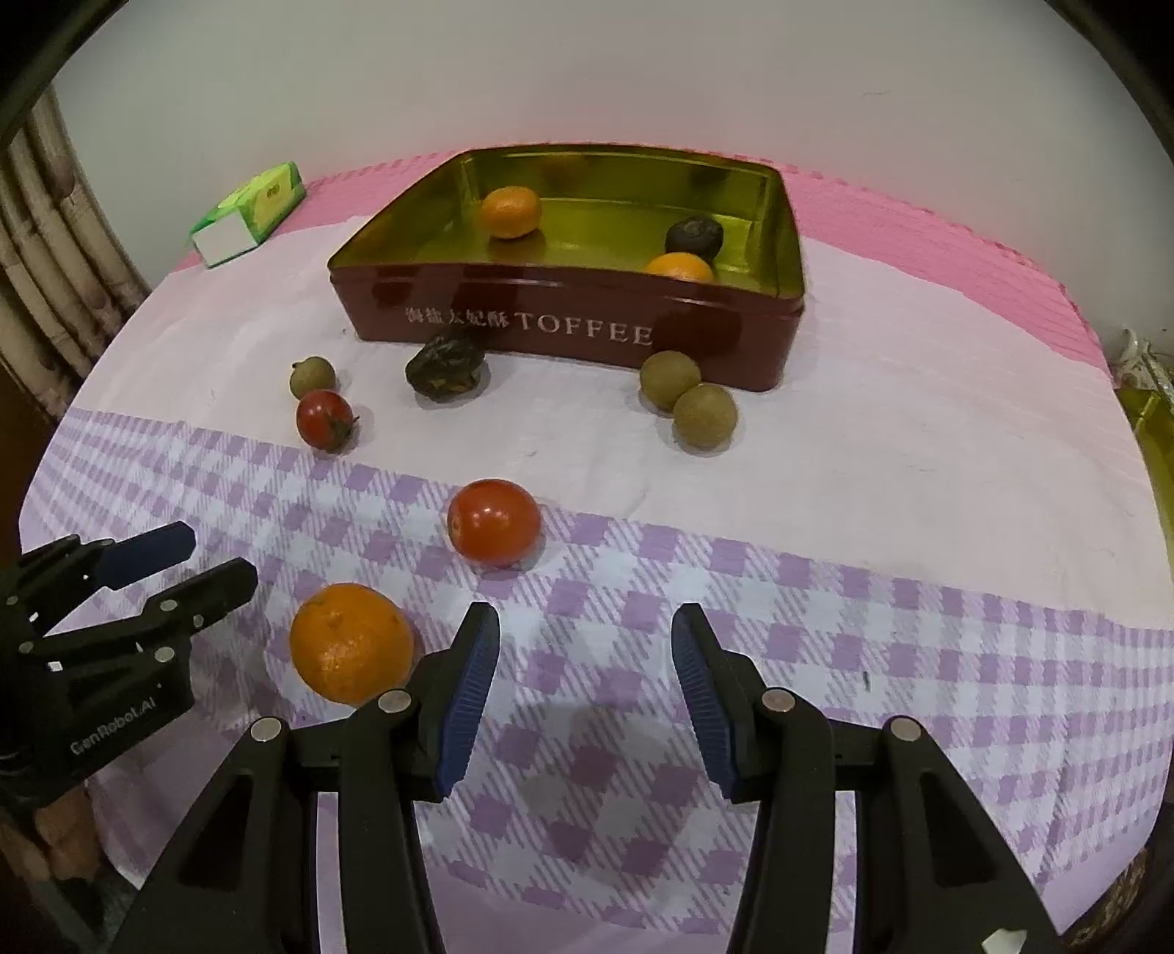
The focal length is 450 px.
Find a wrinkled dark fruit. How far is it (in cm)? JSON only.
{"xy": [446, 369], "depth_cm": 17.8}
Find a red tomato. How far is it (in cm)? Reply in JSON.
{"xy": [495, 521], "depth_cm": 13.8}
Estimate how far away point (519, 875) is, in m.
0.105
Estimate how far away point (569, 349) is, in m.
0.199
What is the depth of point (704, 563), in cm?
15.3
